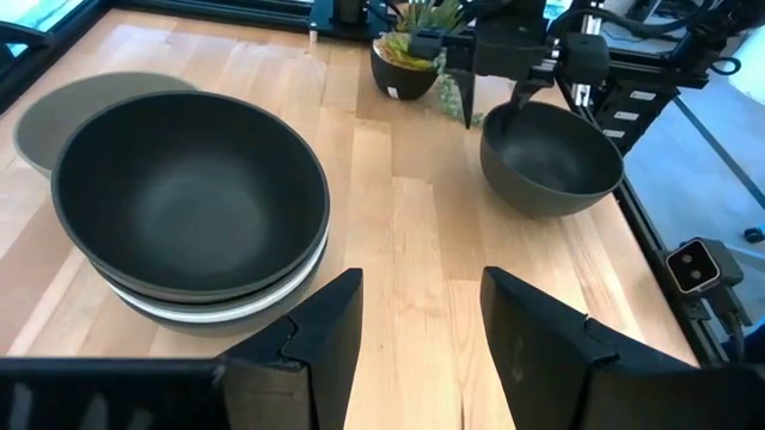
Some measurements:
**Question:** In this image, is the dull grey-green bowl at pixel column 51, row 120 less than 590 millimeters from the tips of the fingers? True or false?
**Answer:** True.

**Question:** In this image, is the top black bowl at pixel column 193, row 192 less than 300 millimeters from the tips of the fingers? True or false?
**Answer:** True.

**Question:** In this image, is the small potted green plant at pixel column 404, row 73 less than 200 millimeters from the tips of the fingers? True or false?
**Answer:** False.

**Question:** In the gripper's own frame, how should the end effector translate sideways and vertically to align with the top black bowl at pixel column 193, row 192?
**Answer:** 152 millimeters left, then 23 millimeters down.

